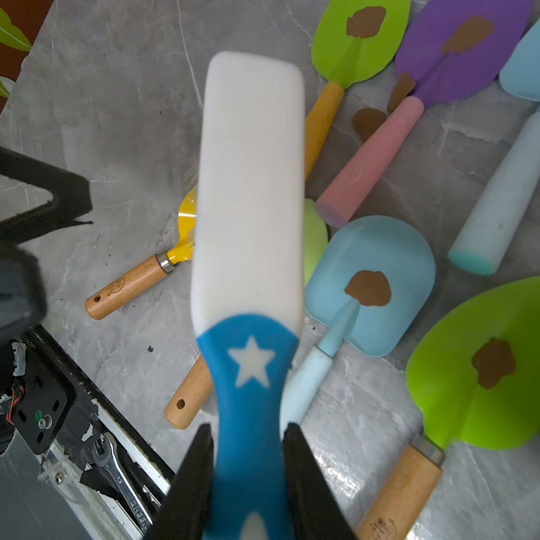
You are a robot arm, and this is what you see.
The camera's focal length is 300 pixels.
Question: What's the real length of the pink handle @ <352, 184>, longest dimension? Use centimetres. Just the number.
Answer: 10

Question: Jaw opening for the pink handle @ <352, 184>? Use centimetres. Just the number.
Answer: 2

Question: Order the wooden handle @ <409, 486> and the white five-pointed star @ <253, 358> by distance to the camera: which is closest?
Answer: white five-pointed star

Question: Camera distance of the pink handle @ <352, 184>? Use centimetres. Just the number.
Answer: 20

Question: What's the spatial distance between the wooden handle @ <409, 486> and the pink handle @ <352, 184>? Use centimetres. Just the number.
Answer: 17

